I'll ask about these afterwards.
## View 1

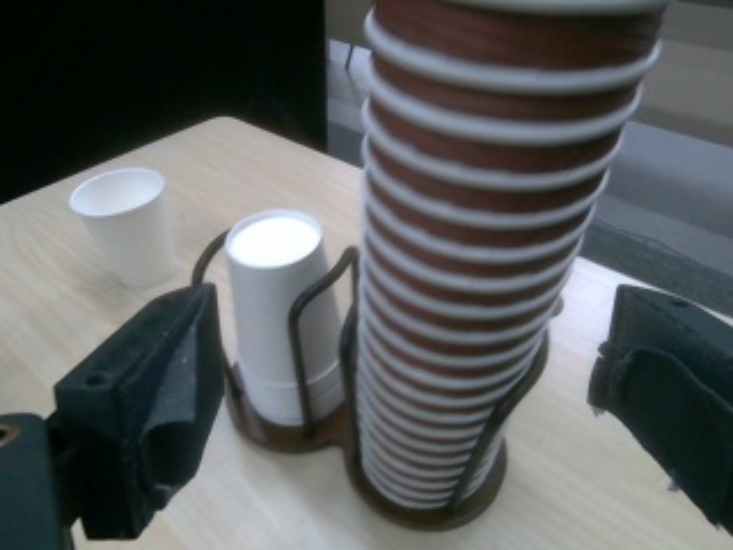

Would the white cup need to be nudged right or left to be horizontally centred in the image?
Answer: right
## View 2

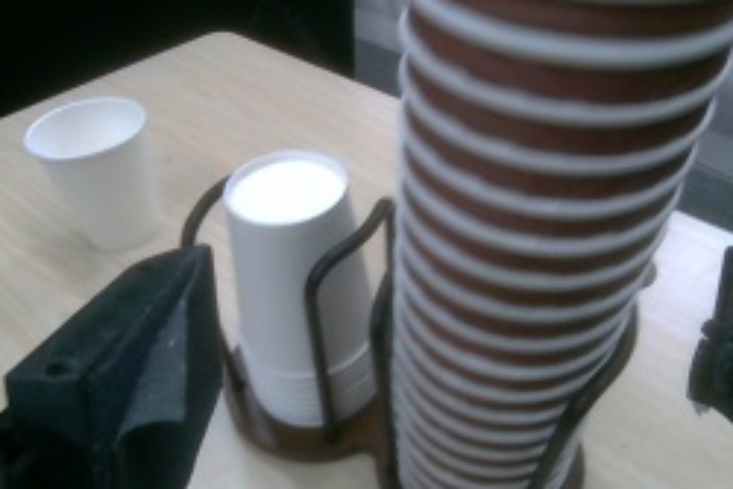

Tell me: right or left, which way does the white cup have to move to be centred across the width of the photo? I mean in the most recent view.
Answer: right
